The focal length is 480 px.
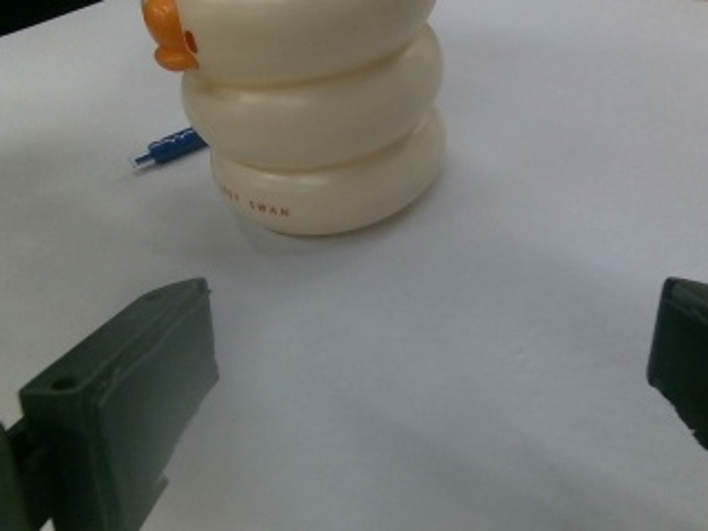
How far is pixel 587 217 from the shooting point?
7.18 inches

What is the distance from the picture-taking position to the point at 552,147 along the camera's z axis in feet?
0.721

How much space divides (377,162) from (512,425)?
101 millimetres

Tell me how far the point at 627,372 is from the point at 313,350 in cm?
9.6

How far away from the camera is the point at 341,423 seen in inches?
5.50

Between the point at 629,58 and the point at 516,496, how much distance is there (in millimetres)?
264

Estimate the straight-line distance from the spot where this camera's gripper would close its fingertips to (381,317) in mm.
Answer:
55

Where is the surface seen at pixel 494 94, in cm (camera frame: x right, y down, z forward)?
(7.9, -9.6, 26.2)

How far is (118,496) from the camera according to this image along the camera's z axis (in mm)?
65

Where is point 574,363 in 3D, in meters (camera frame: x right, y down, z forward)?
(0.066, 0.030, 0.140)

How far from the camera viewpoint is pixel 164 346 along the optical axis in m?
0.074

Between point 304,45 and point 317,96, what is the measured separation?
1.7cm

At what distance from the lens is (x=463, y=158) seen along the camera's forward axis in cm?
22.4

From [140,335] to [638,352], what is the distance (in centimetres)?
13.5

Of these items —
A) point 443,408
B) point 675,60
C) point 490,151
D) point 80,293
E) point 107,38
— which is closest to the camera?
point 443,408

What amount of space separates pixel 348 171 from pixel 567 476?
0.387 ft

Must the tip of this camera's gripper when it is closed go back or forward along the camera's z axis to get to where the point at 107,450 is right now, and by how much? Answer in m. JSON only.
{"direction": "back", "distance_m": 0.049}

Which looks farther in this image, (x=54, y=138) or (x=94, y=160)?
(x=54, y=138)

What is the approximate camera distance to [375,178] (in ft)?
0.584

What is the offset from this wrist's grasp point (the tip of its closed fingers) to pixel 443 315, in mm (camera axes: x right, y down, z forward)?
(14, 10, 50)

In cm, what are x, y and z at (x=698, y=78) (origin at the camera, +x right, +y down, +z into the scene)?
(18.4, -10.0, 24.2)

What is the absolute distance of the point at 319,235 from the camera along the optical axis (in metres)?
0.200

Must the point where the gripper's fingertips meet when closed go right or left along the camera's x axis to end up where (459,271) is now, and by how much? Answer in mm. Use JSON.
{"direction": "right", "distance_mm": 22}

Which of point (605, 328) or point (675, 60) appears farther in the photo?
point (675, 60)

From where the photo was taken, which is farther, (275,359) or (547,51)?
(547,51)

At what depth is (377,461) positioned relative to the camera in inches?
5.12

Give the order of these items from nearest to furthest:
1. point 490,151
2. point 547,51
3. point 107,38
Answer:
point 490,151
point 547,51
point 107,38
